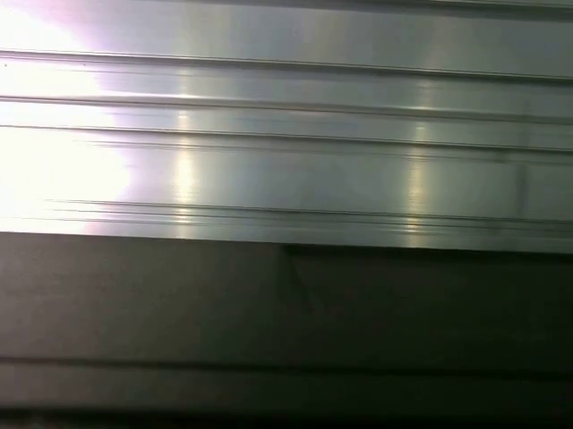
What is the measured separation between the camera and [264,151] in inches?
8.04

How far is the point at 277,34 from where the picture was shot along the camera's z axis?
190mm

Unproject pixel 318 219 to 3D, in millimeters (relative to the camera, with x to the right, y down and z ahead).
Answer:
(19, 0, 208)

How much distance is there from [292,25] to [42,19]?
135mm

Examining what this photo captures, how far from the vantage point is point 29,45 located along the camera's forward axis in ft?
0.626

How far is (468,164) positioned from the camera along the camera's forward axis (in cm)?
20.5

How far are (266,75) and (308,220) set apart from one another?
0.084 meters

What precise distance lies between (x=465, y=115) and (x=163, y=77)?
16.8cm

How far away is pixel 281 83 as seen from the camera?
194mm

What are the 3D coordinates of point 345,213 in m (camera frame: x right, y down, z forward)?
(0.035, -0.004, 0.207)

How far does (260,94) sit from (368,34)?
6.6cm

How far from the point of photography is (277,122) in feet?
0.648

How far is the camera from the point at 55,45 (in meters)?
0.191

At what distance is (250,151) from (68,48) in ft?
0.369

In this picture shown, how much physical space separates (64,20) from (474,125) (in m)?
0.232

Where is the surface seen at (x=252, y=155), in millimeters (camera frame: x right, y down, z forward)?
(-19, -37, 204)

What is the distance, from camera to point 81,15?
0.189 m

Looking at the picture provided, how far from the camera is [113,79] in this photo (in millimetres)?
193
